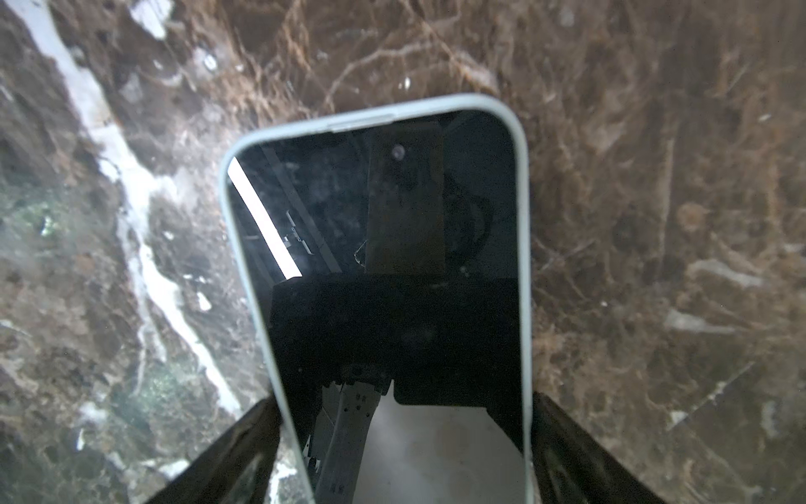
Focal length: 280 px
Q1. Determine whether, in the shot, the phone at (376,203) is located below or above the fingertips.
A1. above

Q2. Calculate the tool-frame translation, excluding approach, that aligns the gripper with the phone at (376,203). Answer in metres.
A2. left: 0.006 m and up: 0.062 m

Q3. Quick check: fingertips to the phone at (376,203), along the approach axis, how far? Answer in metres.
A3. 0.016 m

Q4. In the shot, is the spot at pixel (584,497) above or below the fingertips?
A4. below

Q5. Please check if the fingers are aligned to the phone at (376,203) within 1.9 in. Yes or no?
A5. no

